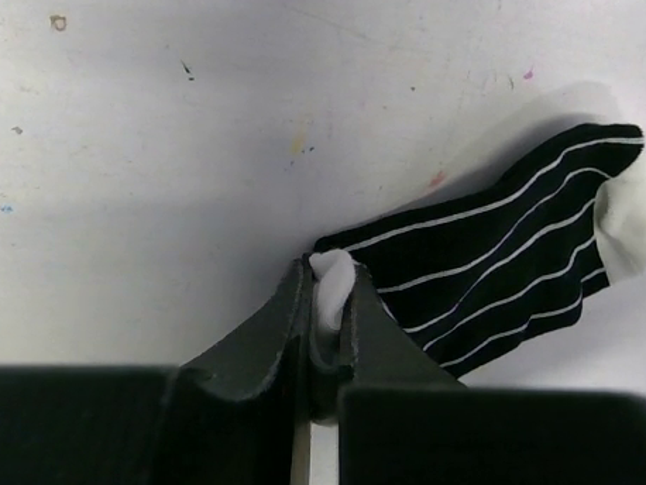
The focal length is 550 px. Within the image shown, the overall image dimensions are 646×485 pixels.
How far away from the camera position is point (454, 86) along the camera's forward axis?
0.491 ft

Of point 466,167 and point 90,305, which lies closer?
point 90,305

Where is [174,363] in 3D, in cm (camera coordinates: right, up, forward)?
(-4.0, -3.3, 15.4)

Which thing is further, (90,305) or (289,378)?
(90,305)

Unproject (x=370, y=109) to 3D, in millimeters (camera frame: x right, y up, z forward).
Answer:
(12, 35, 142)

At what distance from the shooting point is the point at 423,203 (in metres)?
0.165

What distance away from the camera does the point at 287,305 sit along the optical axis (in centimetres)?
11.0

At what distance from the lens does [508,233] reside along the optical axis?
0.174 m

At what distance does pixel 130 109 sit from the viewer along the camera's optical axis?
119mm

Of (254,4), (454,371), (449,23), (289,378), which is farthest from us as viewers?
(454,371)

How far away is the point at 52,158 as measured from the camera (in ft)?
0.385

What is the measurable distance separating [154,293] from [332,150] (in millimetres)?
58

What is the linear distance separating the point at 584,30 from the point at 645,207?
7.1cm

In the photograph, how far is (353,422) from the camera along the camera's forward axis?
0.109 feet

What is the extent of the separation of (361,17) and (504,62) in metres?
0.049

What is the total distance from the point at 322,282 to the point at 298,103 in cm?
4.4

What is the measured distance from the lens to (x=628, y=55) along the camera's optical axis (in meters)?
0.171

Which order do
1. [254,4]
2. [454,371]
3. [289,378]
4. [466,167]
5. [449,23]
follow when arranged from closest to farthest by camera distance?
[289,378] < [254,4] < [449,23] < [466,167] < [454,371]

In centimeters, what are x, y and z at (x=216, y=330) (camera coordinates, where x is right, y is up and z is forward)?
(-2.9, -2.4, 15.5)

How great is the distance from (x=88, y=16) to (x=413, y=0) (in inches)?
2.94

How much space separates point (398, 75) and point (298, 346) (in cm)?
8.1

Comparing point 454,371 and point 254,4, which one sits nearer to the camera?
point 254,4

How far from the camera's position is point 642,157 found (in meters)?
0.186
